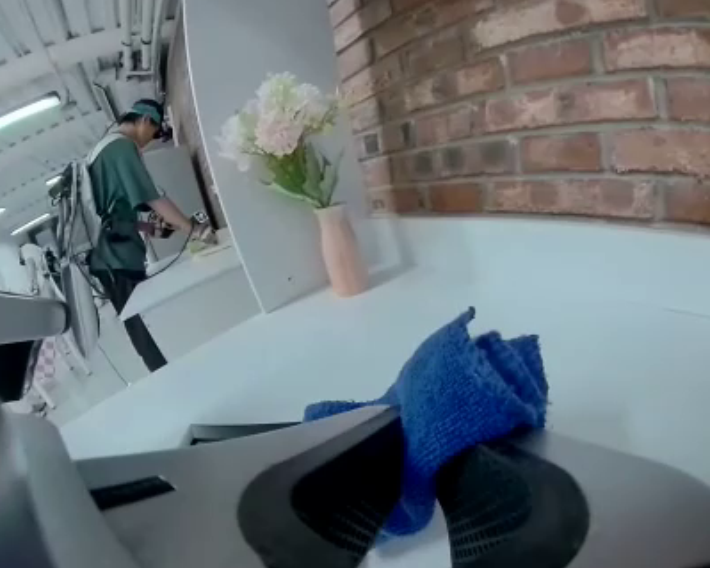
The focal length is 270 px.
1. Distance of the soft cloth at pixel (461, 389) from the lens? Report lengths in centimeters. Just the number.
7
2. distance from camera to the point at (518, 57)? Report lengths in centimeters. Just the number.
24
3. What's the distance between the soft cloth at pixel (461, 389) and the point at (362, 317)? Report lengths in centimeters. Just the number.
27
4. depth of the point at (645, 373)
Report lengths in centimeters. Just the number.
12
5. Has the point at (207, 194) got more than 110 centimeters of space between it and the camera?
yes
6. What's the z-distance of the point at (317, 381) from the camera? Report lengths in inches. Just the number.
10
